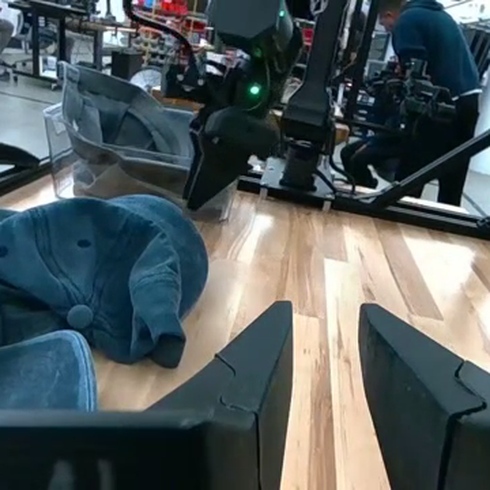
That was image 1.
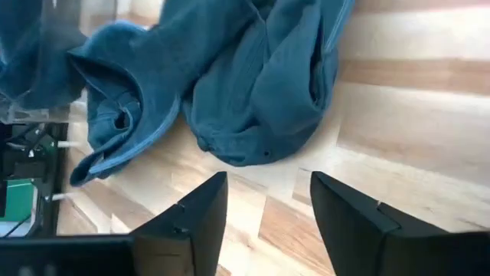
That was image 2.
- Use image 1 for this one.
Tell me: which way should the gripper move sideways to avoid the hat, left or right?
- right
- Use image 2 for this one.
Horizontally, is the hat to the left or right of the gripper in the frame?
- left
